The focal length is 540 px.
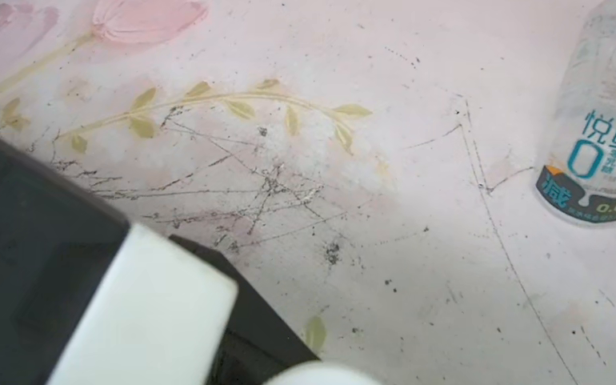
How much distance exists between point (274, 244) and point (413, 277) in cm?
9.2

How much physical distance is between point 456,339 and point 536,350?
4.4cm

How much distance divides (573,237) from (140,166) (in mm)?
304

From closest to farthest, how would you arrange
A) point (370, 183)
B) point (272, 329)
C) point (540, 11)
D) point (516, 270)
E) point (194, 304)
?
point (194, 304) < point (272, 329) < point (516, 270) < point (370, 183) < point (540, 11)

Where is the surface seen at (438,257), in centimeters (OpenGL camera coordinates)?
(8.3, -3.7, -34.4)

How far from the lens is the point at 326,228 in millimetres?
363

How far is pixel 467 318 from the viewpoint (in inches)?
12.70

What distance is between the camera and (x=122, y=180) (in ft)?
1.315

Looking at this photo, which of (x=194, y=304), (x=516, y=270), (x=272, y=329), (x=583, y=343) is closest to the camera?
(x=194, y=304)

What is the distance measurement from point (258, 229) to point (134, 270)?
0.289 meters

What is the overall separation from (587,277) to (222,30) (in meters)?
0.339

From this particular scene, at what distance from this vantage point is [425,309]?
328mm

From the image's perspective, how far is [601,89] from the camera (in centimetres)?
25.9

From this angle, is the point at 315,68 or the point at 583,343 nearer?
the point at 583,343

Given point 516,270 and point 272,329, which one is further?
point 516,270

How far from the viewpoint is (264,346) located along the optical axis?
6.44 inches

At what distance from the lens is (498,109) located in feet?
1.301

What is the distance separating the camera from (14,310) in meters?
0.069

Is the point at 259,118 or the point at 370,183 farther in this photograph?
the point at 259,118

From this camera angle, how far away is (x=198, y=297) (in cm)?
8.4

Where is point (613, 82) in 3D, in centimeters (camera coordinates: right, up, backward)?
(14.8, 5.0, -25.3)

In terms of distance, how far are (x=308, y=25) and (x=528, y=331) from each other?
0.289 meters

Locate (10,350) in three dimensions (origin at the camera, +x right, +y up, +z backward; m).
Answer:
(-0.036, -0.017, -0.067)
